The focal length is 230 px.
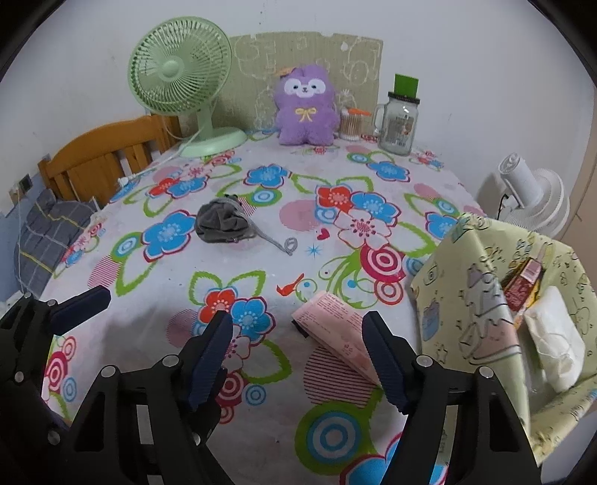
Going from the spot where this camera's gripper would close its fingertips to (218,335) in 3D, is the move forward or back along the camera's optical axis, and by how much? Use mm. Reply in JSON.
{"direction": "back", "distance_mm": 34}

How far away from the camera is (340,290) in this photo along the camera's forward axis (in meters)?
0.206

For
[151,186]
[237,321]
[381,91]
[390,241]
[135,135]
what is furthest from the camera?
[135,135]

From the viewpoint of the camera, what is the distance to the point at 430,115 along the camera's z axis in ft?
1.554

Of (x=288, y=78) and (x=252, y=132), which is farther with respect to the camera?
(x=252, y=132)

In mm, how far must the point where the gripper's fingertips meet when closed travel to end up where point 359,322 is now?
69

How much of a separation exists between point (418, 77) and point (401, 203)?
0.436 meters

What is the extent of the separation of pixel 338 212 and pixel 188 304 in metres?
0.205

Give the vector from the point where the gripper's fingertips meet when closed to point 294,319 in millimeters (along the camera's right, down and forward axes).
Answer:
(-3, 15, 51)

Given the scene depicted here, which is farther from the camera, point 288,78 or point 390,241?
point 288,78

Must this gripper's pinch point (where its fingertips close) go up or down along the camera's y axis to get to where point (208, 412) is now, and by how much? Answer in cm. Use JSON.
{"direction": "down", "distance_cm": 3.2}

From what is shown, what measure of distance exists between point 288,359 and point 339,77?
61.1cm

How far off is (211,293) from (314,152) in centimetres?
35.3

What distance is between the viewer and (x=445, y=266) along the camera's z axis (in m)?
0.137

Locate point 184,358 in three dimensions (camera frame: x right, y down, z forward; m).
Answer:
(-0.043, 0.040, 0.075)

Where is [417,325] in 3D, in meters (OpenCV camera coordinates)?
(0.107, 0.062, 0.177)

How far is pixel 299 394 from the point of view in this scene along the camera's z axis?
0.468 ft

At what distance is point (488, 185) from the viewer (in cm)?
57.9

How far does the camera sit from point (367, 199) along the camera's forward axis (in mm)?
311

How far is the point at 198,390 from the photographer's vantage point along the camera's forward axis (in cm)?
6.8

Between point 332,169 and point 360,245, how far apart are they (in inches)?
7.39

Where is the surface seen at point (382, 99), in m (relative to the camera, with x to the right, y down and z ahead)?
(0.226, -0.411, 0.474)

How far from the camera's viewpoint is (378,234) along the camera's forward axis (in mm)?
257

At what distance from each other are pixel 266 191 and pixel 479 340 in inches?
12.10

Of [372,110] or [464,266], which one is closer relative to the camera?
[464,266]

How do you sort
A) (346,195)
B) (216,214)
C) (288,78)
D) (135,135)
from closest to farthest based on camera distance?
(216,214) < (346,195) < (288,78) < (135,135)

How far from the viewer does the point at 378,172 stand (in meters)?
0.374
